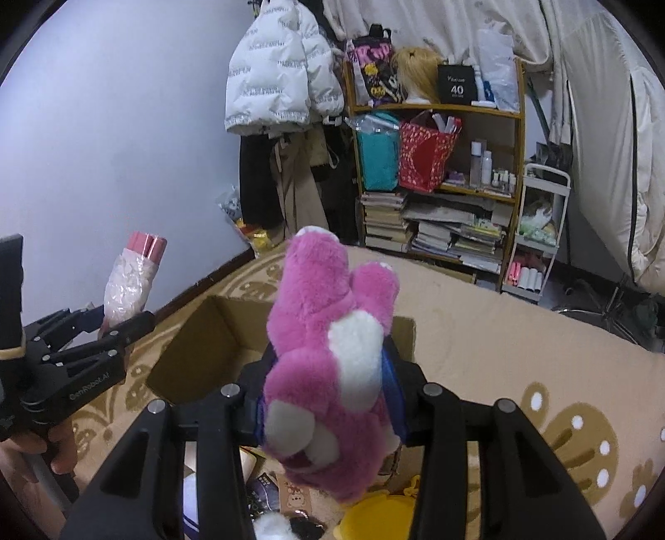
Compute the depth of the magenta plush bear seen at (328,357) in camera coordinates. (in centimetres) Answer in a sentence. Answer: The estimated depth of the magenta plush bear seen at (328,357) from the camera is 8.0 centimetres.
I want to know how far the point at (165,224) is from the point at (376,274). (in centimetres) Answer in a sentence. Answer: The point at (376,274) lies at a distance from the point at (165,224) of about 121.5 centimetres.
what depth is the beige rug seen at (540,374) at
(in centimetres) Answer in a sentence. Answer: The estimated depth of the beige rug seen at (540,374) from the camera is 24.9 centimetres.
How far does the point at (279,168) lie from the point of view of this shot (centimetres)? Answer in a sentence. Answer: The camera sees the point at (279,168) at a depth of 102.8 centimetres.
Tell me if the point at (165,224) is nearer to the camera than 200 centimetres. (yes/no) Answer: yes
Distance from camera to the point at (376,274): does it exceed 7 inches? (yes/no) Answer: no
